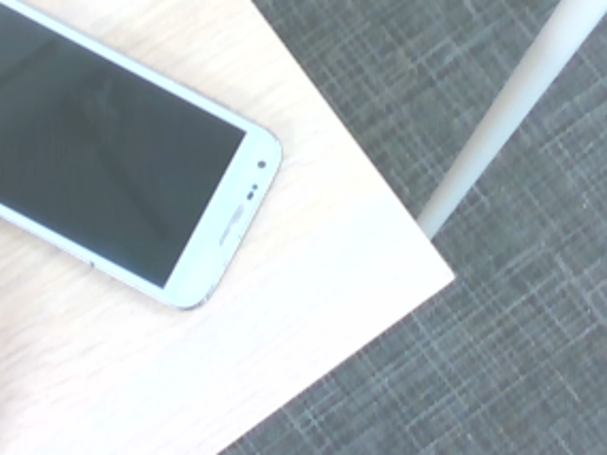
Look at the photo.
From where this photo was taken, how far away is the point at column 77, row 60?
43.4 cm
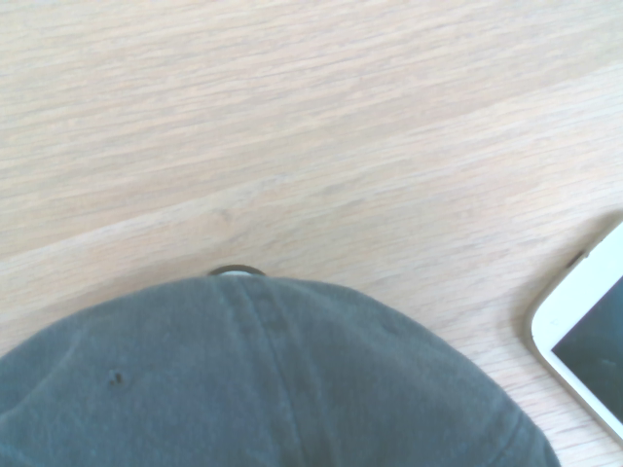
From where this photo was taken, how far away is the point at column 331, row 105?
21.6 cm
